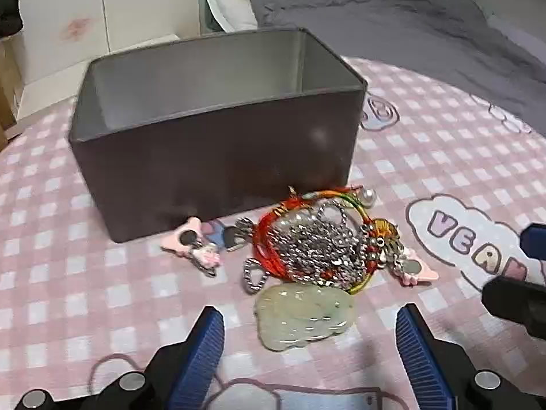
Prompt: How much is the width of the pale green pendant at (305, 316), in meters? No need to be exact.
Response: Maybe 0.03 m.

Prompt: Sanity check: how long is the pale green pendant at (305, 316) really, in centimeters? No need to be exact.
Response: About 4 cm.

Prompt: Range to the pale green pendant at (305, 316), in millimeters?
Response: That's 148 mm.

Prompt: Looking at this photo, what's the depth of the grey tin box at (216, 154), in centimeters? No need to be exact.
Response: Approximately 16 cm.

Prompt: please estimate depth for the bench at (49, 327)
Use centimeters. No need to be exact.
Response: I'd say 13 cm.

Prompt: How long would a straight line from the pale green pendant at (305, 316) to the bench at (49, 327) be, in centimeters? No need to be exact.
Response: Looks like 12 cm.

